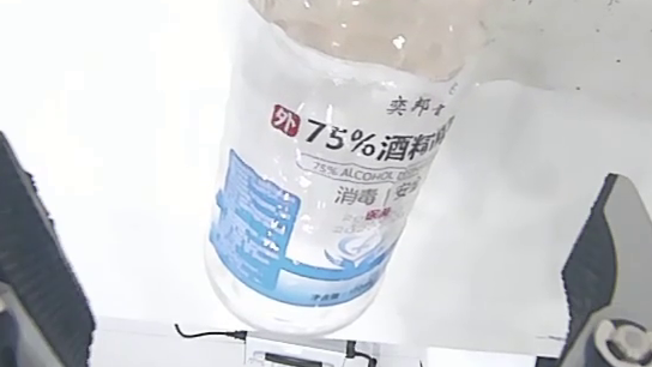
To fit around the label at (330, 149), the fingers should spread 5 cm.
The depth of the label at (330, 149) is 14 cm.
